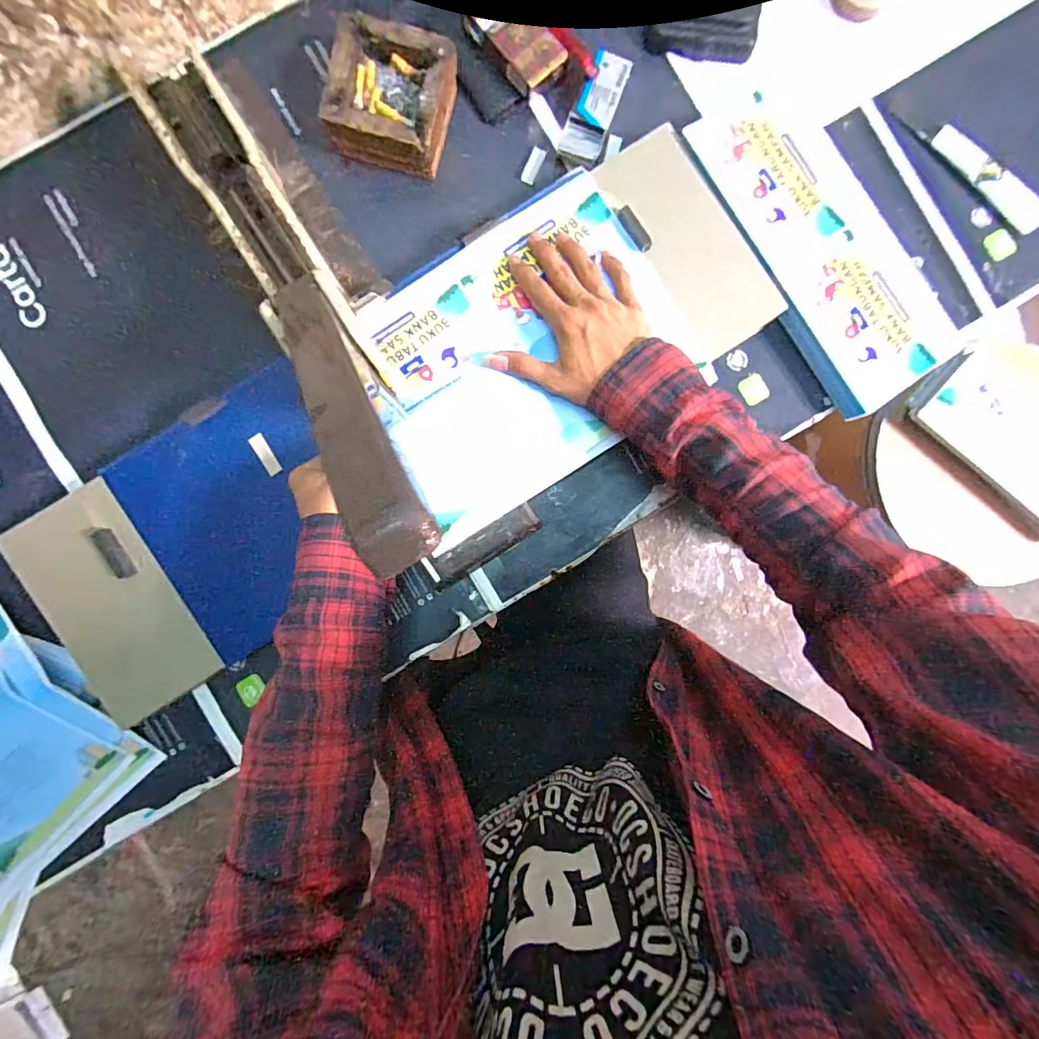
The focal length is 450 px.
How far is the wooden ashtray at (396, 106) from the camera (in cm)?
40.7
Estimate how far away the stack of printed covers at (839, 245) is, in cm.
41.6
